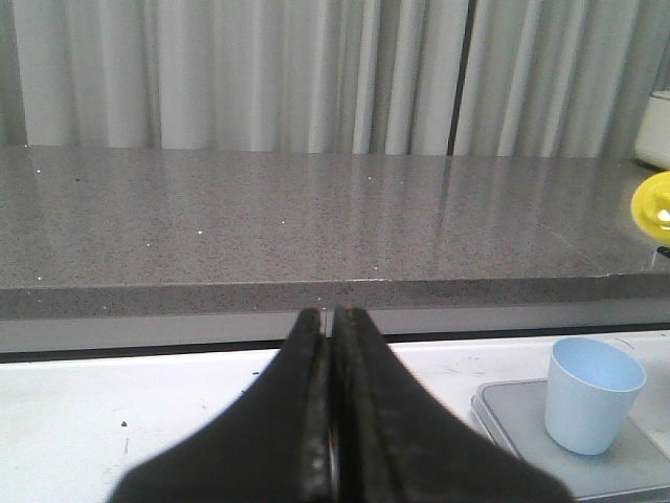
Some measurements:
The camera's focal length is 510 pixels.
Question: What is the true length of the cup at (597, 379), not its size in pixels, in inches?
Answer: 4.0 in.

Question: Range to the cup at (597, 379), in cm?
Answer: 47.0 cm.

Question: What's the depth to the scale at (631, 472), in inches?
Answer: 17.7 in.

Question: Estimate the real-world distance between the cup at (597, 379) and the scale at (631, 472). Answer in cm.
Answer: 8.0 cm.

